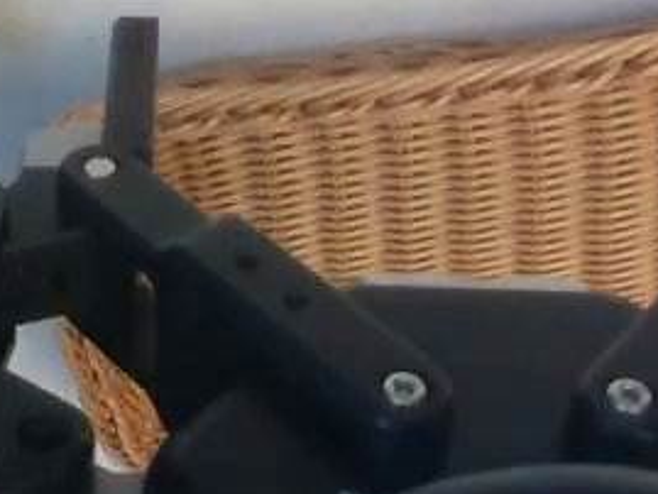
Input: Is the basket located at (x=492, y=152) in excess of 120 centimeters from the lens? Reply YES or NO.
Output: NO
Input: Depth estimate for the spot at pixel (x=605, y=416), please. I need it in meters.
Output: About 0.131 meters from the camera.
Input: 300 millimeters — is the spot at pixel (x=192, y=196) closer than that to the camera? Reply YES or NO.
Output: NO
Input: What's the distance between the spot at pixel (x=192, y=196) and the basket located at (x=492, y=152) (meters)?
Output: The distance is about 0.114 meters.
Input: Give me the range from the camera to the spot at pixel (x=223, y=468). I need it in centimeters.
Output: 13.5 centimeters, roughly.
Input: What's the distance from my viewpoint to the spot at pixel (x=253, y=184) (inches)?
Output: Roughly 22.3 inches.
